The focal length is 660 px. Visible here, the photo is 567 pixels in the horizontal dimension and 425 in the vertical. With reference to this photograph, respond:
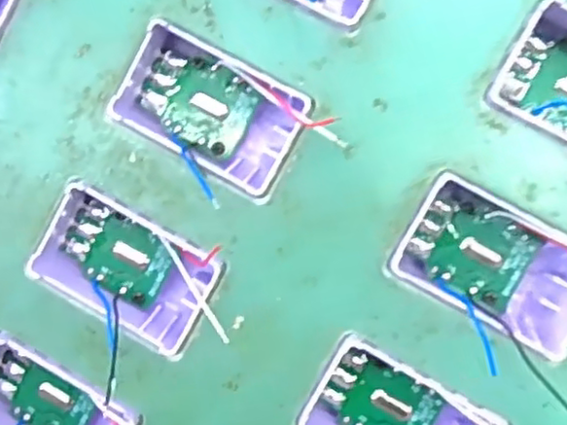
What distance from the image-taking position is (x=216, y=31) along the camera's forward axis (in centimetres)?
11.1

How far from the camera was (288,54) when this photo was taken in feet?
0.363

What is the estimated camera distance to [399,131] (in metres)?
0.112

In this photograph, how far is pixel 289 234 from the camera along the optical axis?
115mm

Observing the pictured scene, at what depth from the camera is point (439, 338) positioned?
115 mm

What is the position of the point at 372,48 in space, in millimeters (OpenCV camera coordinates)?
(15, -27, 110)

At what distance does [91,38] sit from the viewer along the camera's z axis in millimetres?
111

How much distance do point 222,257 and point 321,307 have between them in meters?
0.019

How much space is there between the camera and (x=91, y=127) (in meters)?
0.113

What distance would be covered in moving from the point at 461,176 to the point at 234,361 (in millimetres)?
50

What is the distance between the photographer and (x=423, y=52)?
0.110 metres

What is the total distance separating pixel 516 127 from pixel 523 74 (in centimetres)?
1.3

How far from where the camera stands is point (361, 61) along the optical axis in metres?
0.111

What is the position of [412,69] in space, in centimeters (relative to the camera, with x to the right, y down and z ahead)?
(2.1, -2.4, 11.0)

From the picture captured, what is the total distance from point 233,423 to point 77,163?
0.054 meters

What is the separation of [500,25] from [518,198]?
0.093 feet

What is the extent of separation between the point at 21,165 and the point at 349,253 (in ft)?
0.197

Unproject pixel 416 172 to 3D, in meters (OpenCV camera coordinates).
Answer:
(0.022, -0.007, 0.112)
